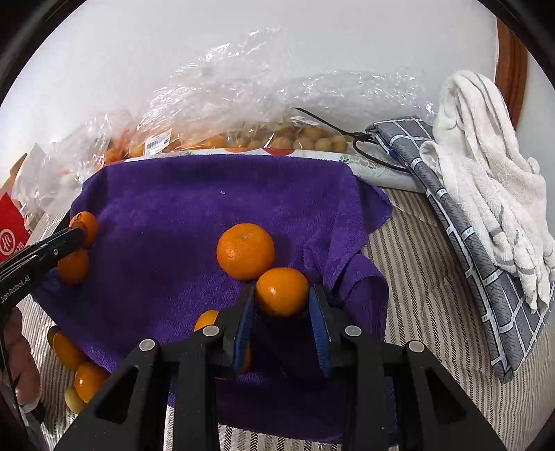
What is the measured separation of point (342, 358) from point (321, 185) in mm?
151

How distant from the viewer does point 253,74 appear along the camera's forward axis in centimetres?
22.2

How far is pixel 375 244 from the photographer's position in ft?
0.571

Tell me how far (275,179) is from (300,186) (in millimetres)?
25

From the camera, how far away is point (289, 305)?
4.31 inches

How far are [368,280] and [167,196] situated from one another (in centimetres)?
21.7

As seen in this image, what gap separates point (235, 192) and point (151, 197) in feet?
0.353

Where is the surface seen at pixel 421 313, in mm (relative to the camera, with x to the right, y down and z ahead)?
(107, 59, 131)

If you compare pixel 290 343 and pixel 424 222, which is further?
pixel 424 222

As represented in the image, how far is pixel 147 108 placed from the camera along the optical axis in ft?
0.873

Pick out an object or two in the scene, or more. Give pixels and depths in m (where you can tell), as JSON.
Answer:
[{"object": "white towel", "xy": [485, 173]}, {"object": "larger orange", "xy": [245, 250], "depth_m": 0.132}, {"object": "small orange", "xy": [281, 291], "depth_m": 0.110}]

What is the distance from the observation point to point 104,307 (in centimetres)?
12.8

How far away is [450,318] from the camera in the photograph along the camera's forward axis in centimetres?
12.2

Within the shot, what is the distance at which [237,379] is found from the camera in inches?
4.05

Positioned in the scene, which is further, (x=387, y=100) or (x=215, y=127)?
(x=215, y=127)

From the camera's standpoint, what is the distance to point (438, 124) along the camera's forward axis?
201mm

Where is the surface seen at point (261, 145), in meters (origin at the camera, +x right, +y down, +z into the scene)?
(-0.025, -0.113, 0.249)
